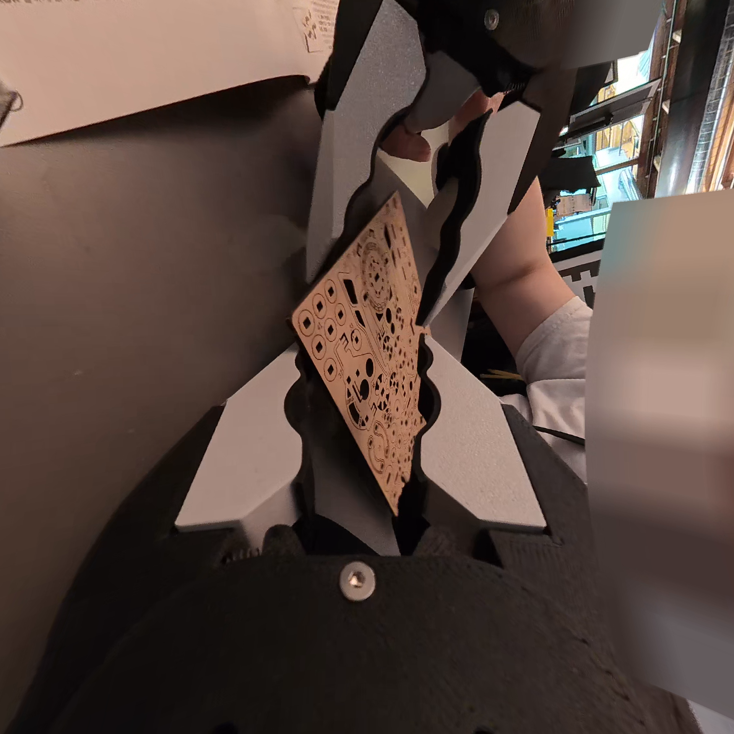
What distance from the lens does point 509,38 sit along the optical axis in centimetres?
11.8

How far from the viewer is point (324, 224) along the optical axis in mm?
129

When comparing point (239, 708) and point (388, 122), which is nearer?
point (239, 708)

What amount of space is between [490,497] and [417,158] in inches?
7.75

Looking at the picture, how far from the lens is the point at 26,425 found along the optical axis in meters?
0.073

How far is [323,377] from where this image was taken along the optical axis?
0.137 meters

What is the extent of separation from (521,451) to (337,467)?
0.118 meters

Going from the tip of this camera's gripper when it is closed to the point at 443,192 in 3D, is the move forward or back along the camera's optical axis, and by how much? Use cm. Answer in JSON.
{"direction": "forward", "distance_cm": 1.9}

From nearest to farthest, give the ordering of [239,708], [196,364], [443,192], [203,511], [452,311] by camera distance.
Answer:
[239,708], [203,511], [196,364], [443,192], [452,311]

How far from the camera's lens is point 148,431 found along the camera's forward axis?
0.095 meters

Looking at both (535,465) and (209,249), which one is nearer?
(535,465)

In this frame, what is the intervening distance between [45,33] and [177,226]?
4.7cm

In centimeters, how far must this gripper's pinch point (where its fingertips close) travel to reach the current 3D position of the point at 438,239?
7.3

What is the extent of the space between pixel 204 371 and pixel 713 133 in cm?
692.5

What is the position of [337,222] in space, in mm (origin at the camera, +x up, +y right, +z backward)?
(60, -12, -127)

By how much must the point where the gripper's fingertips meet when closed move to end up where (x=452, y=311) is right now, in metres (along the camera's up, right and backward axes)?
(0.056, 0.109, -0.238)

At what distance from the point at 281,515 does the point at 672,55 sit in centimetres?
714.9

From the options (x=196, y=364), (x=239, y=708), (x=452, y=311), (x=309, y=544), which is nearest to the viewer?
(x=239, y=708)

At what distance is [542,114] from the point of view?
0.437 feet

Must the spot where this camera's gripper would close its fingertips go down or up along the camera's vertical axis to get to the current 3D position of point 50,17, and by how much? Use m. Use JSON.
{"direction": "up", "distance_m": 0.072}

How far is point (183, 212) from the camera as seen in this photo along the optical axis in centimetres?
10.7

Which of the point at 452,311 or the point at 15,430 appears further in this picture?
the point at 452,311

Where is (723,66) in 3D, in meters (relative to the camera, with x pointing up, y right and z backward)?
(3.647, 4.319, -3.735)

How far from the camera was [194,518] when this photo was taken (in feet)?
0.208

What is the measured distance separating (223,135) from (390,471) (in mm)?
202

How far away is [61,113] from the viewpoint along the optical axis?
79 millimetres

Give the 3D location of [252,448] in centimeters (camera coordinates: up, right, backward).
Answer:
(-2.1, -2.9, -7.9)
